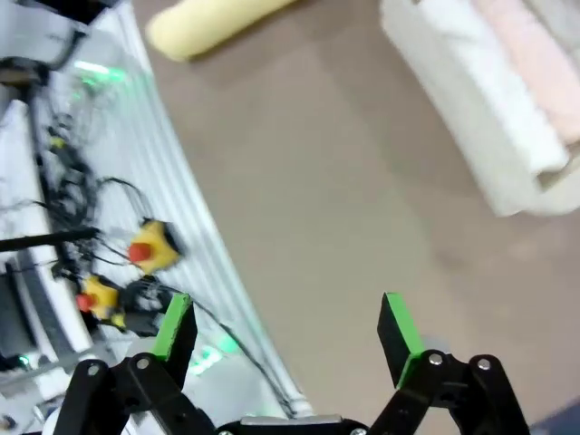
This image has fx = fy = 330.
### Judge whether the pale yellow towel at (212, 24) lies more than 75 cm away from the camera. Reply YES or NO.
NO

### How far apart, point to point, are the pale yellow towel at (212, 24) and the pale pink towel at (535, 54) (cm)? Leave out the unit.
38.3

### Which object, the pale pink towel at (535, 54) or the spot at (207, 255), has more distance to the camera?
spot at (207, 255)

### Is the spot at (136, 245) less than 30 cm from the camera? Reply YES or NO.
NO

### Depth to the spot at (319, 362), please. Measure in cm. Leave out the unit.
39.9

